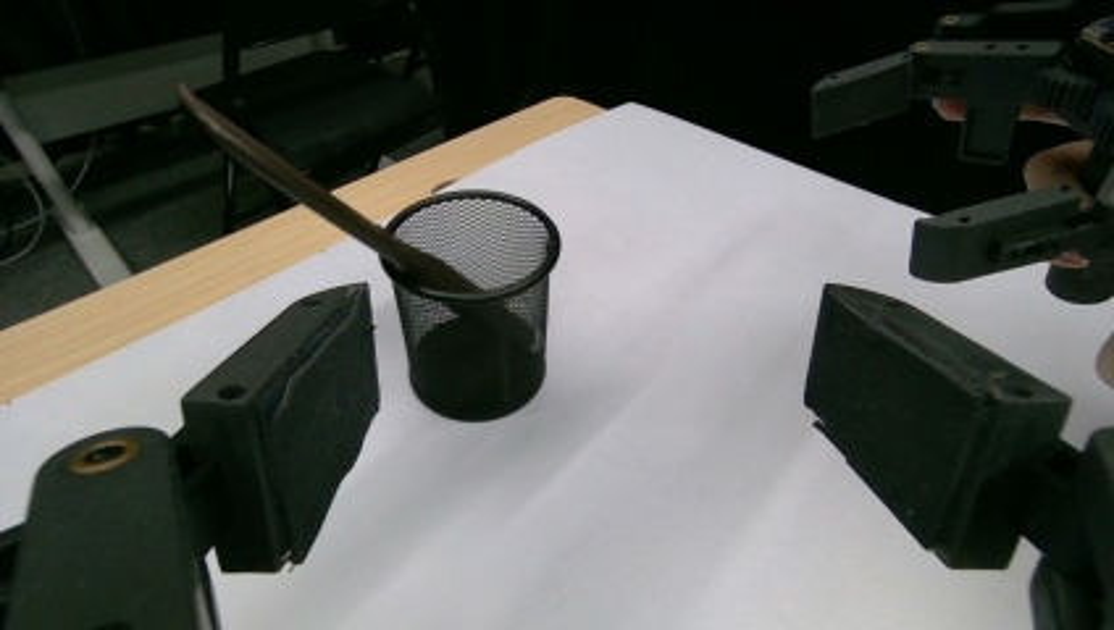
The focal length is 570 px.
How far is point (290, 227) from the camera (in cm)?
48.5
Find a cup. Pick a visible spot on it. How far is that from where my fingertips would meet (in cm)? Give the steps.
Where the fingertips would meet: pixel (607, 325), depth ~ 11.2 cm
Cup: pixel (474, 334), depth ~ 27.6 cm
Forward = object depth - fingertip depth = 27.6 - 11.2 = 16.4 cm
Right of the fingertips ~ -5.0 cm
Down from the fingertips ~ 0.7 cm
Total distance = sqrt(forward**2 + right**2 + down**2) = sqrt(16.4**2 + (-5.0)**2 + 0.7**2) = 17.2 cm
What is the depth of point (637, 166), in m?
0.543
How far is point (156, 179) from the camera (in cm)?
165.5
